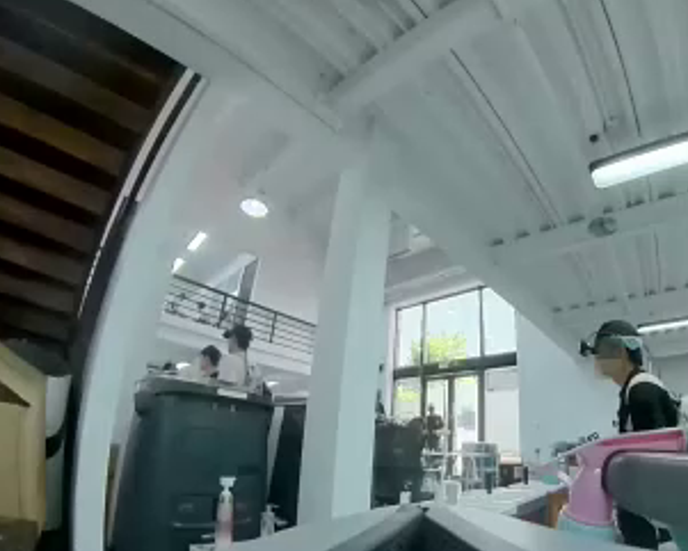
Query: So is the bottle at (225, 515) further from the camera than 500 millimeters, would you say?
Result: Yes.
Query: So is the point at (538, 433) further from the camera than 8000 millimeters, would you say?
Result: No.
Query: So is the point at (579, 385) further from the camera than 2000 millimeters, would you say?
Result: Yes.
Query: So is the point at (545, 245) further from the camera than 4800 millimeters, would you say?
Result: No.
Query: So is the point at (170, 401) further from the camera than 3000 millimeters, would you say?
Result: No.
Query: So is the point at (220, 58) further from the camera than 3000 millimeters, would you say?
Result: No.
